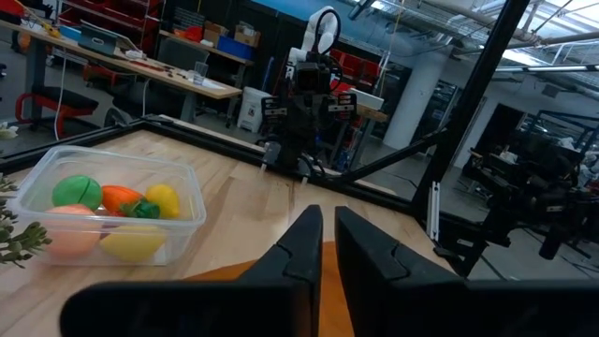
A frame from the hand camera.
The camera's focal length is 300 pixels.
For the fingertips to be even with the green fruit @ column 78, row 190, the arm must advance 22.1 cm.
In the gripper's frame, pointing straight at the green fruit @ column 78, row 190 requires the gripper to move down.
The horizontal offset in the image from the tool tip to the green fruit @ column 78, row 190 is 26.9 cm left.
